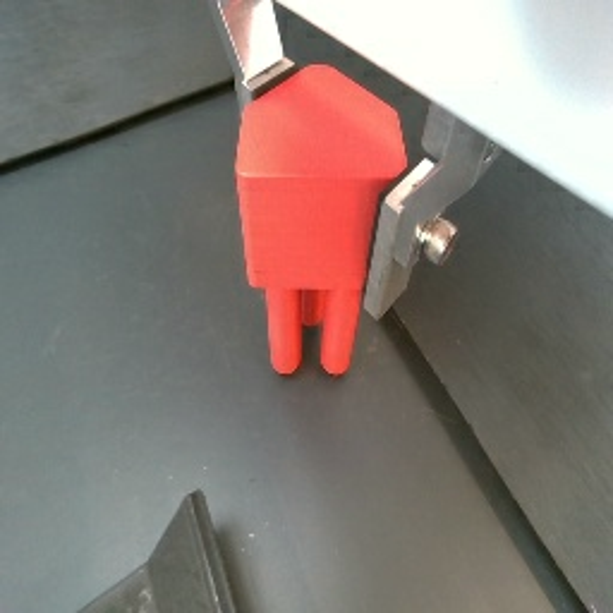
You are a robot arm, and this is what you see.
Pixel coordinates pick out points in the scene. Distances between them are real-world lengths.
Prompt: Please determine how far apart the spot at pixel [403, 365] and the spot at pixel [439, 446] are. Answer in a sentence.
Response: distance from the spot at pixel [403, 365] to the spot at pixel [439, 446] is roughly 37 millimeters

Prompt: How far does the camera sit from the spot at pixel [422, 350]? Answer in a sentence.
Response: Along the camera's viewing axis, the spot at pixel [422, 350] is 194 millimeters out.

Prompt: Give an estimate of the distance between the spot at pixel [391, 554] and the spot at pixel [422, 350]. Answer in a sentence.
Response: Going straight from the spot at pixel [391, 554] to the spot at pixel [422, 350] covers 75 millimeters.

Prompt: Checking: how far is the spot at pixel [355, 441] from the spot at pixel [472, 278]? Answer in a sentence.
Response: The distance of the spot at pixel [355, 441] from the spot at pixel [472, 278] is about 83 millimeters.

Prompt: From this vantage point, how far off is the spot at pixel [472, 278]? Answer in a sentence.
Response: From where the picture was taken, the spot at pixel [472, 278] is about 182 millimeters away.

Prompt: Find the depth of the spot at pixel [403, 365]. Answer in a sentence.
Response: From the look of it, the spot at pixel [403, 365] is 204 millimeters from the camera.

